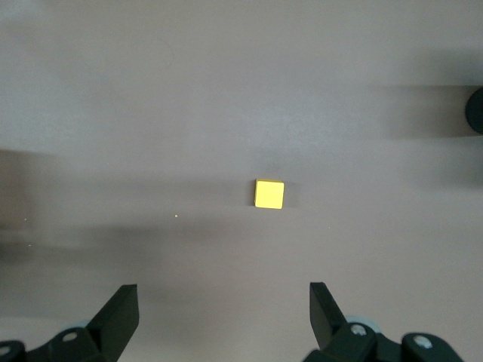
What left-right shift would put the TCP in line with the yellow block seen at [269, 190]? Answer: 2.4 inches right
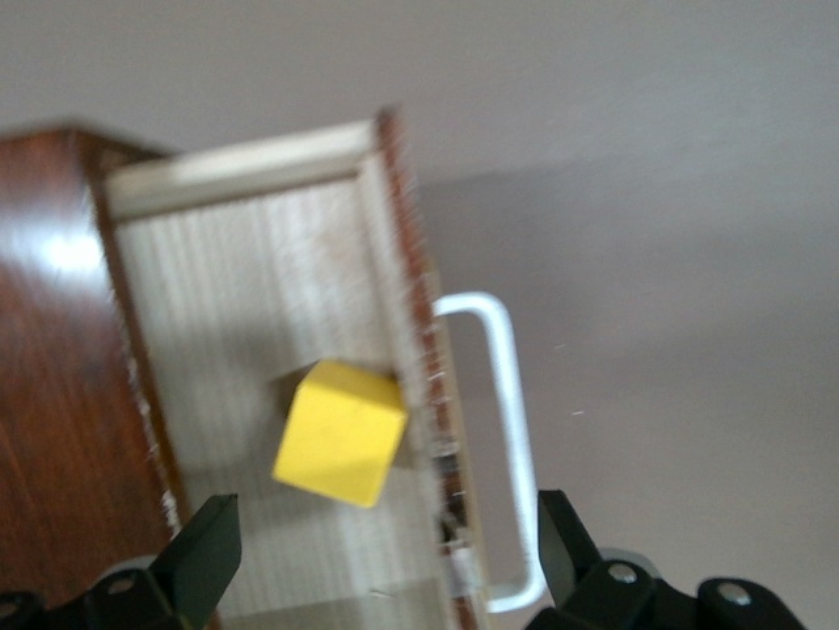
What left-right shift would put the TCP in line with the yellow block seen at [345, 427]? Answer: 0.9 inches left
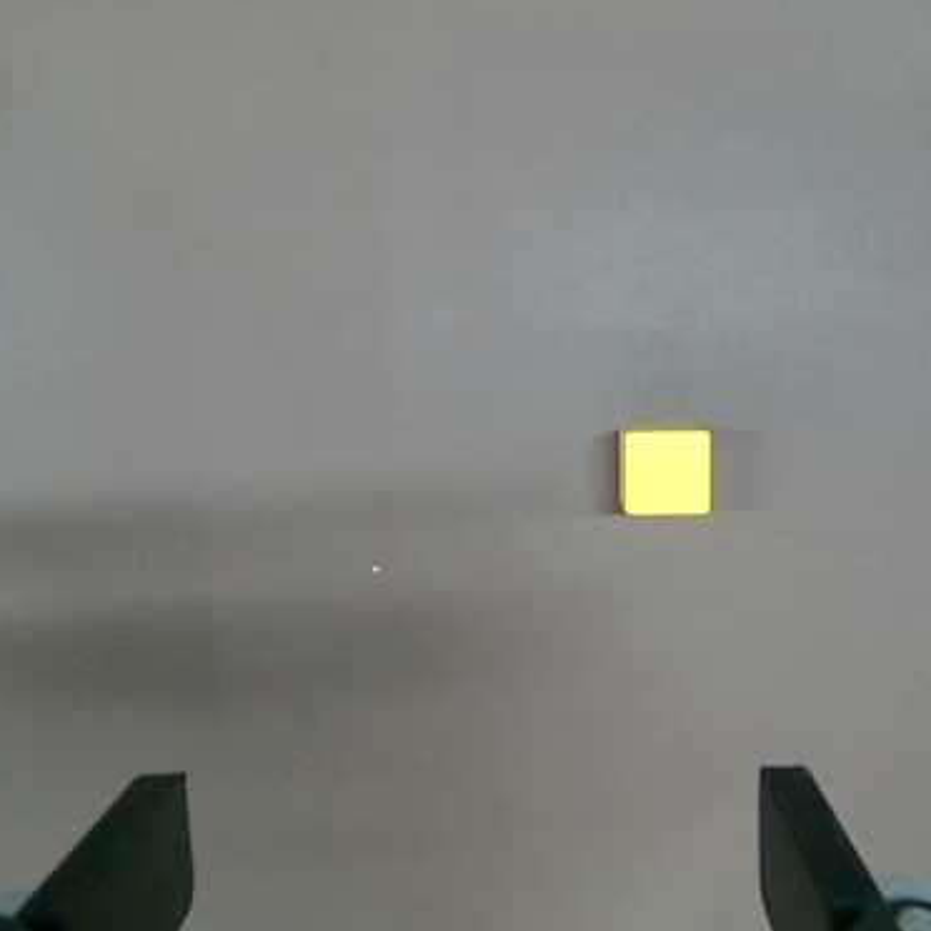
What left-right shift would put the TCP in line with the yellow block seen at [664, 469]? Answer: 3.4 inches right
